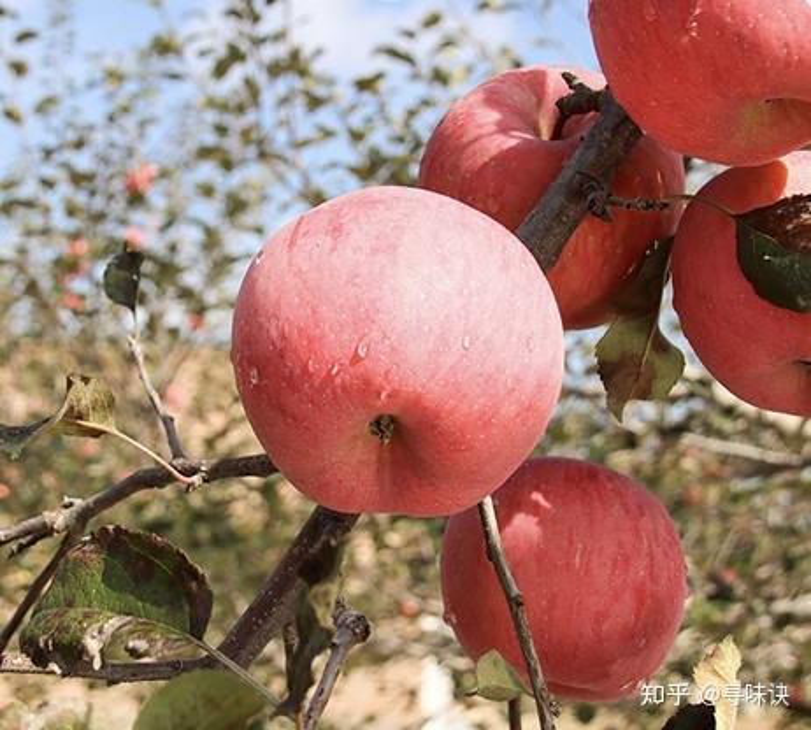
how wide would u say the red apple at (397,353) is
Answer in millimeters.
84
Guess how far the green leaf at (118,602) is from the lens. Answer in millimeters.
463
